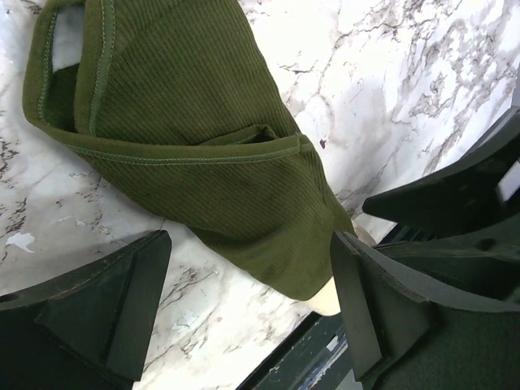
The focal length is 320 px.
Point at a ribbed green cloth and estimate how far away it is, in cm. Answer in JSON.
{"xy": [171, 106], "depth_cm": 12.5}
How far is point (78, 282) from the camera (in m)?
0.085
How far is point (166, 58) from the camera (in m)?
0.118
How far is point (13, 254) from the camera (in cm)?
11.5
